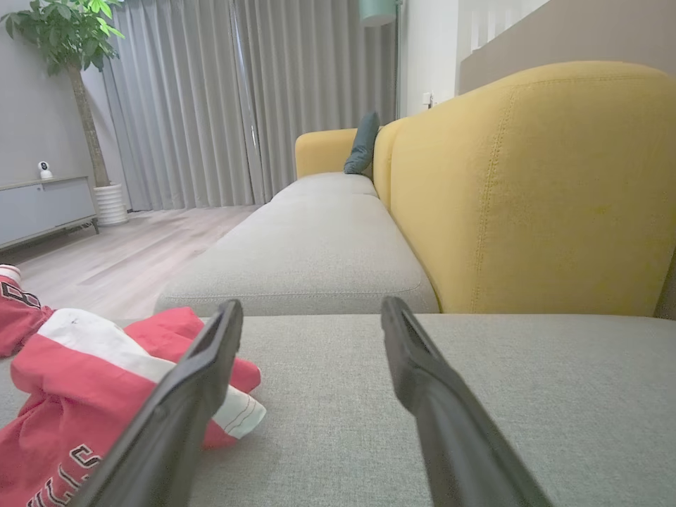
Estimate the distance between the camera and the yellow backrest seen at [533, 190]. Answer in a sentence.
It's 1.7 ft away.

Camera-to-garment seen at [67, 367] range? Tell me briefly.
0.6 ft, roughly.

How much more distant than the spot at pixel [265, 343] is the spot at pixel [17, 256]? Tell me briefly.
Around 6.3 ft, I think.

